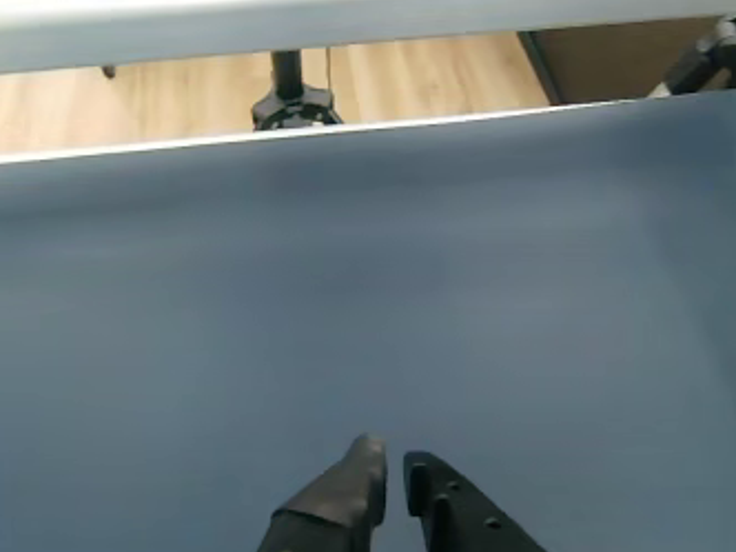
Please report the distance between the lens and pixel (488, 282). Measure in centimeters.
About 21.4cm.
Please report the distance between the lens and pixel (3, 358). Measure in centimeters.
About 18.7cm.
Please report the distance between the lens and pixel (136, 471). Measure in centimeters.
About 17.2cm.
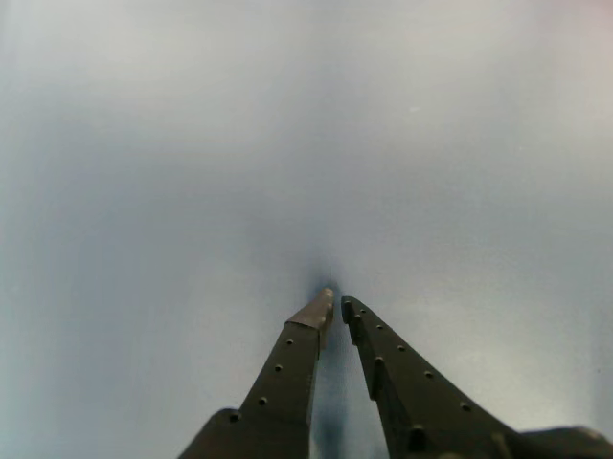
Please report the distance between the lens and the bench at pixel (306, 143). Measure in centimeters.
About 12.3cm.
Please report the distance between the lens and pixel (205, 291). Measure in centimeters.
About 12.0cm.
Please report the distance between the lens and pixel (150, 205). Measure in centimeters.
About 12.5cm.
